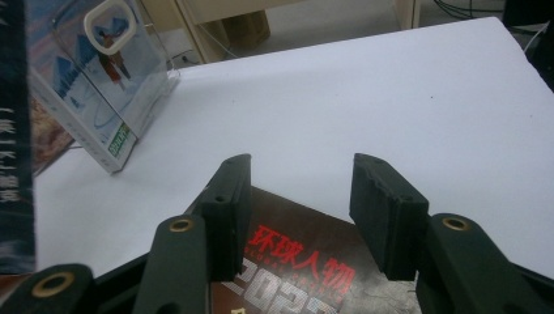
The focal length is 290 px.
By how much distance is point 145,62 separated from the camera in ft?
1.229

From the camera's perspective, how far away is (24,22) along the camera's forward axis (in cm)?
15.5

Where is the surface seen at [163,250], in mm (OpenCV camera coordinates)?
(-24, 20, 61)

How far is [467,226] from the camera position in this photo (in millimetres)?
67

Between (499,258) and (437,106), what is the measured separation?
0.779ft

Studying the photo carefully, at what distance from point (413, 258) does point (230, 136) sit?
25.4 cm

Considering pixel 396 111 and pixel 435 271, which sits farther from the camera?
pixel 396 111

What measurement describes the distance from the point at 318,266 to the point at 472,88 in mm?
221

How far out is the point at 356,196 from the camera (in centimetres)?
9.7

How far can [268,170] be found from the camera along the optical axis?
26.1 centimetres

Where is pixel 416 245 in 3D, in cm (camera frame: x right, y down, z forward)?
(3.6, 2.3, 7.3)

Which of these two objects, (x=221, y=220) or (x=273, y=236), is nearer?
(x=221, y=220)

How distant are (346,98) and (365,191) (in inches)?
8.95

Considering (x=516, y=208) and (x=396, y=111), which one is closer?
(x=516, y=208)

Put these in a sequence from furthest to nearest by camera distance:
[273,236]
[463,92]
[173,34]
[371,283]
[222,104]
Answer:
[173,34]
[222,104]
[463,92]
[273,236]
[371,283]

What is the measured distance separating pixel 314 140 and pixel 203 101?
17.7cm

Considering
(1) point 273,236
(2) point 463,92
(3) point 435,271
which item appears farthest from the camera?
(2) point 463,92

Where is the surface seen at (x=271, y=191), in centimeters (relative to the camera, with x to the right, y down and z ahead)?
(-0.5, 2.9, 24.3)

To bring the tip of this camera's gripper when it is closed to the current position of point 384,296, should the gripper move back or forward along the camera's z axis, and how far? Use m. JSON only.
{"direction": "forward", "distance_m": 0.055}

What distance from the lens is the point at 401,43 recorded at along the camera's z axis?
13.57 inches

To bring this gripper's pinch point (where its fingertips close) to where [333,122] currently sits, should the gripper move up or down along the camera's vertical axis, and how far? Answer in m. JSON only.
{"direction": "up", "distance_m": 0.041}

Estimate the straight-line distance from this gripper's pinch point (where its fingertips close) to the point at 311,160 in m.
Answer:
0.146

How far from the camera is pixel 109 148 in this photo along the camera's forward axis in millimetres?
304

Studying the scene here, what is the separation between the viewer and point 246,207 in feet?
0.291

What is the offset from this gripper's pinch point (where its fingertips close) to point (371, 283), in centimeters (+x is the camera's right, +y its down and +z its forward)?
(4.9, 7.0, 6.0)

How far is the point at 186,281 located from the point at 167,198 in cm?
23.6

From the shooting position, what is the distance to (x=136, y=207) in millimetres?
274
